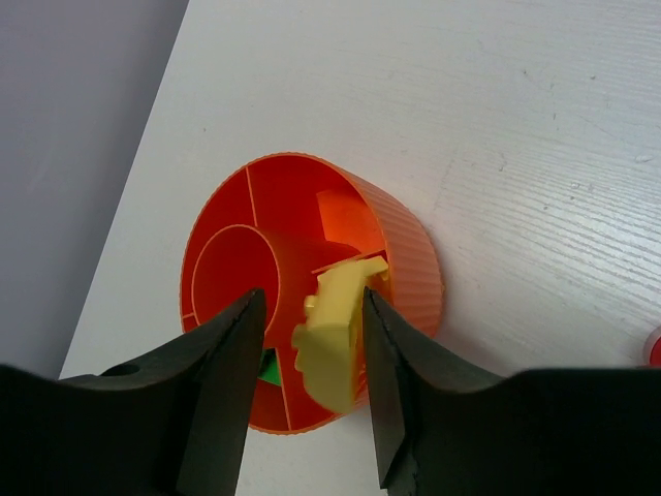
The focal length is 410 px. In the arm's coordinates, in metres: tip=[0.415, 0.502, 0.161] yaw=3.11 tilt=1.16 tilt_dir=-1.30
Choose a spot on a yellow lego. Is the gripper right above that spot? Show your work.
Yellow lego: at (328, 338)
Going straight down, the gripper lands at: (338, 301)
Offset right in the image ≈ -0.003 m
Offset up in the image ≈ -0.014 m
Image right, in the arm's axes = (cos(yaw), sin(yaw)) = (cos(3.11), sin(3.11)) = (-1.000, 0.032)
Image up, in the arm's axes = (-sin(yaw), cos(yaw)) = (-0.032, -1.000)
Move = offset right × image right + offset up × image up = -0.003 × (-1.000, 0.032) + (-0.014) × (-0.032, -1.000) = (0.003, 0.014) m
Target = tip + move = (0.415, 0.502) + (0.003, 0.014) = (0.418, 0.516) m
Length of the move = √(0.003² + 0.014²) = 0.014 m
Lined up (within 0.02 m)? 0.014 < 0.02, so yes
